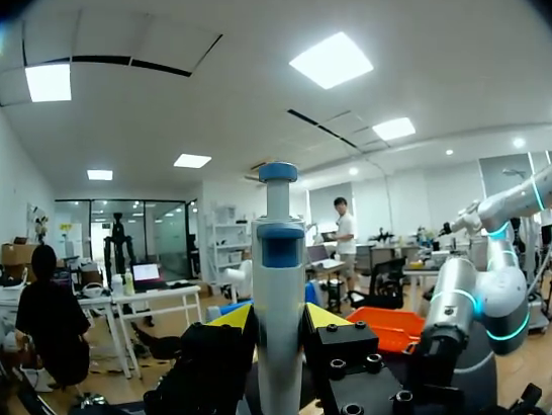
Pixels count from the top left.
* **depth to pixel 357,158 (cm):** 397
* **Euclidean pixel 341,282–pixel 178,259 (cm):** 450
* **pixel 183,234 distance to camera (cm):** 567
